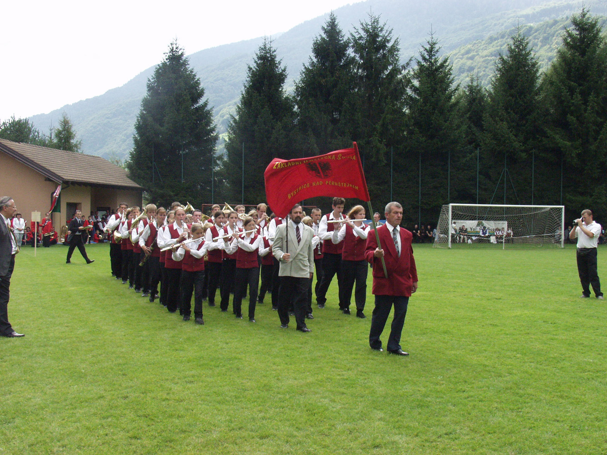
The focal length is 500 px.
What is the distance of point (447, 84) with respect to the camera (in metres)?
34.0

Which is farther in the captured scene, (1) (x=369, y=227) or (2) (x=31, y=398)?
(1) (x=369, y=227)

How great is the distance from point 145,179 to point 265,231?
2610 cm

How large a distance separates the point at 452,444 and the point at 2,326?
246 inches

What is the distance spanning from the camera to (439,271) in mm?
15321

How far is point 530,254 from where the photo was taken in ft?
74.1

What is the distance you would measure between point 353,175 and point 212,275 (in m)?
4.43

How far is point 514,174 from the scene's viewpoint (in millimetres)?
33953

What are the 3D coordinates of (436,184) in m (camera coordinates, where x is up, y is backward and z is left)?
(2.87, -33.45, -8.90)

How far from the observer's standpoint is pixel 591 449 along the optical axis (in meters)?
3.81

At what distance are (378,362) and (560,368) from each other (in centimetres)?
207

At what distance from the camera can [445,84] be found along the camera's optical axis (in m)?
33.9

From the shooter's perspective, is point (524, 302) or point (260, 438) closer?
point (260, 438)

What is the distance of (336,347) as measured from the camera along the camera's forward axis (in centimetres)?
669

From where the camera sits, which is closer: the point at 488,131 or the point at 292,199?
the point at 292,199

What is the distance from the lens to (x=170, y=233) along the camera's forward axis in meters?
8.79

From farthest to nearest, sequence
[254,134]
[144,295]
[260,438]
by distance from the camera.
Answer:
[254,134]
[144,295]
[260,438]

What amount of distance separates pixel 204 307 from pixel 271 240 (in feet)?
6.25

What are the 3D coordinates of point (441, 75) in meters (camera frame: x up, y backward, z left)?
(10.31, -33.92, -9.34)

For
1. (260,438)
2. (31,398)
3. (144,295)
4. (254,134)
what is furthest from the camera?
(254,134)

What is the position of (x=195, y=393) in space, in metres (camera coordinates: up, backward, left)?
(-1.63, -4.92, 1.06)

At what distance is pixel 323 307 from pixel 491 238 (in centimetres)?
2421

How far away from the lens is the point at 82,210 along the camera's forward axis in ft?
100
